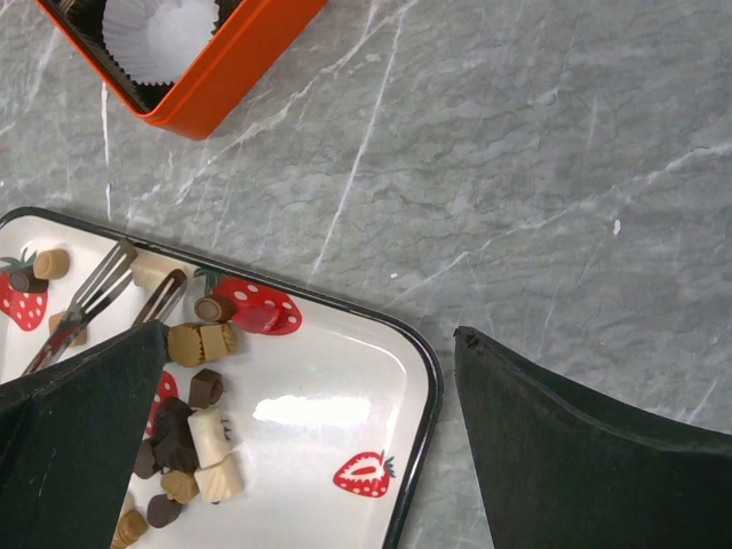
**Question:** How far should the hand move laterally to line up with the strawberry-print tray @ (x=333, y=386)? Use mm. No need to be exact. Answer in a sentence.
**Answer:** The side-to-side move that centers the gripper on the strawberry-print tray @ (x=333, y=386) is 12 millimeters to the right.

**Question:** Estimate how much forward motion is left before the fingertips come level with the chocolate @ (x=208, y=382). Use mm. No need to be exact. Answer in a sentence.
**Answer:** Moving straight along its axis, the tool tip reaches the level of the chocolate @ (x=208, y=382) after 75 millimeters.

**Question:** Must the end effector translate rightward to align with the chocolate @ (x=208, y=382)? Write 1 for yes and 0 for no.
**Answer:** 0

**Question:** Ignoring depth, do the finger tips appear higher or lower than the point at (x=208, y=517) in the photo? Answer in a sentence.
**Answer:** The finger tips are higher in the photo.

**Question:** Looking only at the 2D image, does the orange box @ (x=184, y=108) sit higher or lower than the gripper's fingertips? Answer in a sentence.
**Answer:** In the 2D image, the orange box @ (x=184, y=108) appears higher than the gripper's fingertips.

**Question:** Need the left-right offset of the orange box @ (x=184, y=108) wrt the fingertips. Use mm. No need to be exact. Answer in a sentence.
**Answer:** Compared with the fingertips, the orange box @ (x=184, y=108) sits off to the side by 78 millimeters to the left.

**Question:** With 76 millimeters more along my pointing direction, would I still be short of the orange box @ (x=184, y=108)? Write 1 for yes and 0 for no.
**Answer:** 1

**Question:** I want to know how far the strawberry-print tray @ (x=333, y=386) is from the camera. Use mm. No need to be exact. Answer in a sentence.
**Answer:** The range from the camera to the strawberry-print tray @ (x=333, y=386) is 326 millimeters.

